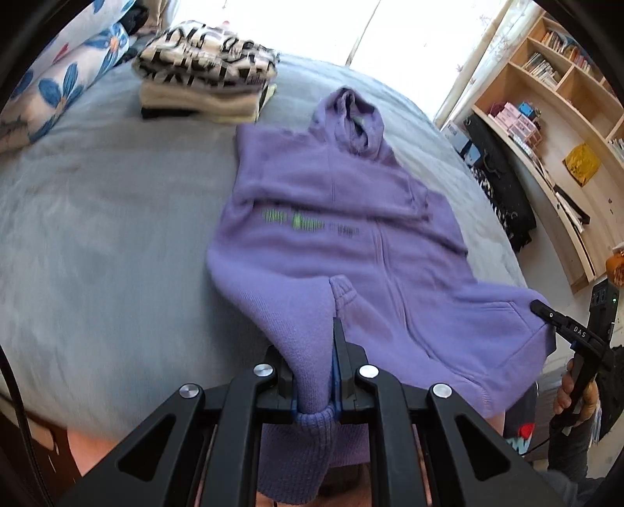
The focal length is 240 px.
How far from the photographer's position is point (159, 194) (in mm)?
254

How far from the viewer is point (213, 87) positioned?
0.312m

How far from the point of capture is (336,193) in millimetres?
349

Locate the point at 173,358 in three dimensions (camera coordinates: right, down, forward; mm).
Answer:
(-122, 83, 178)

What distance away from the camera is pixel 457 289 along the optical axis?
1.174ft

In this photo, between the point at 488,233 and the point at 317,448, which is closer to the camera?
the point at 317,448

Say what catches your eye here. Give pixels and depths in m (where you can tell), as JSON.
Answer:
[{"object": "hood", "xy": [350, 117], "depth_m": 0.534}, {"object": "grey bed", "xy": [97, 253]}, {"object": "purple hoodie", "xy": [335, 233], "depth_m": 0.313}, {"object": "wooden shelf", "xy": [553, 97]}, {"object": "bright window", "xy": [312, 27]}]

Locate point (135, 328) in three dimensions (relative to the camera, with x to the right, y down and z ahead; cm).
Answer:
(-16.3, 5.8, 17.4)

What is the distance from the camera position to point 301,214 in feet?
1.012

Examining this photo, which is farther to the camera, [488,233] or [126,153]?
[488,233]

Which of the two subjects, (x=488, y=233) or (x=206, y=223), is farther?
(x=488, y=233)

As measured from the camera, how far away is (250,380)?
72mm

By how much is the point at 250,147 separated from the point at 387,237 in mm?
258

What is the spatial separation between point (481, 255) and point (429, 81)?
3.936 ft

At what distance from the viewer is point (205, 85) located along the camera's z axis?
0.994ft

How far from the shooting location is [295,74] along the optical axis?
621 mm

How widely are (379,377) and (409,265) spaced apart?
29.7 cm

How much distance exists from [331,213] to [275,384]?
28.3cm
